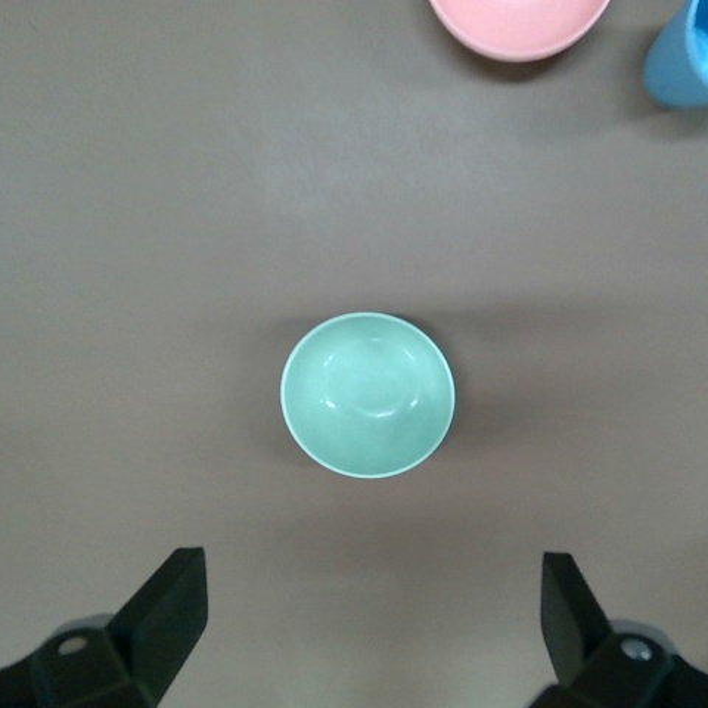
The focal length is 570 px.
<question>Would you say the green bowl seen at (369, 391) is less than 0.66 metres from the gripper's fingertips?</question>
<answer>Yes</answer>
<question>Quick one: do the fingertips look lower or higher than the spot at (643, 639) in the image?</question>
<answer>Higher</answer>
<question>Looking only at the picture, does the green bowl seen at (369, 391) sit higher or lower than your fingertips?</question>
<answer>Higher</answer>
